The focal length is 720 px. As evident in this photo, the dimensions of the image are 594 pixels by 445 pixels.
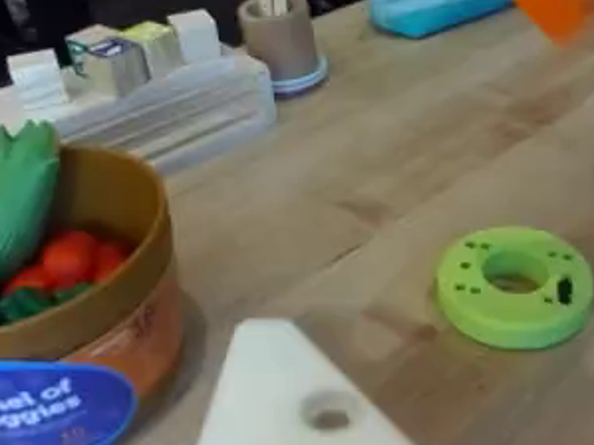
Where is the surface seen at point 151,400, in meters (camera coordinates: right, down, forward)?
(-0.068, 0.085, 0.362)

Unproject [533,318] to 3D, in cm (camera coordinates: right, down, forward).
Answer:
(12.4, 5.1, 36.6)

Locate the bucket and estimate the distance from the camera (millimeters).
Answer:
(24,332), 293 millimeters

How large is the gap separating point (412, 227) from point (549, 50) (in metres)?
0.305

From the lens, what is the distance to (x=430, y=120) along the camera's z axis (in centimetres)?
58.0

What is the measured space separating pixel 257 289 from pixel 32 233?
12.5cm

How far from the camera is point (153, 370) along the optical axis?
1.154ft

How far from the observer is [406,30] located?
70.8 centimetres

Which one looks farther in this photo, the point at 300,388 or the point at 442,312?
the point at 442,312

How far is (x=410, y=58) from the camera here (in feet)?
2.216

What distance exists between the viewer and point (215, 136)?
570mm

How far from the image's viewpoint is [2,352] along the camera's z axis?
29.5cm

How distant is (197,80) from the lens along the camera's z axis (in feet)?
1.868

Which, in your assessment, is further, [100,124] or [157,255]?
[100,124]

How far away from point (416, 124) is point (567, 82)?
0.151 meters

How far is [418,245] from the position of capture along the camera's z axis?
456mm

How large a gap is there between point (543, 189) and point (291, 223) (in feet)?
0.580
